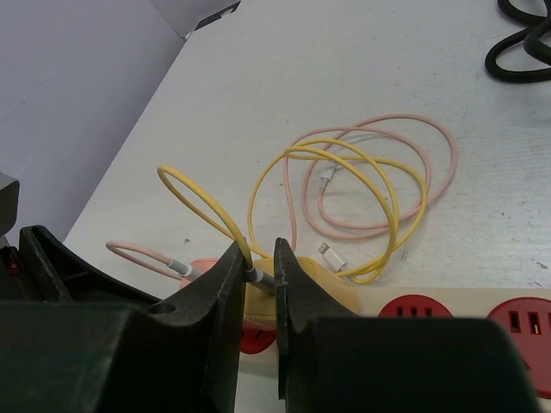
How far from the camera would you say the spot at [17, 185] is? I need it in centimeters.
The camera depth at the spot at [17, 185] is 20.4 cm.
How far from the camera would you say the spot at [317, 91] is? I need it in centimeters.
The camera depth at the spot at [317, 91] is 36.9 cm.
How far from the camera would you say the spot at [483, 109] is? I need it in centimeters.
The camera depth at the spot at [483, 109] is 25.4 cm.
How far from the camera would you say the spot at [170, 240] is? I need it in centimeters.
The camera depth at the spot at [170, 240] is 35.6 cm.
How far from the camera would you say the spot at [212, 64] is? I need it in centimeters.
The camera depth at the spot at [212, 64] is 55.1 cm.
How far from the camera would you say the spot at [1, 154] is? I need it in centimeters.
The camera depth at the spot at [1, 154] is 44.8 cm.
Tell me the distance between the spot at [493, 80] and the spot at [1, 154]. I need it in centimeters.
The distance separating the spot at [493, 80] and the spot at [1, 154] is roughly 57.2 cm.
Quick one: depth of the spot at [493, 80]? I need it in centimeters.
The distance from the camera to the spot at [493, 80] is 26.2 cm.
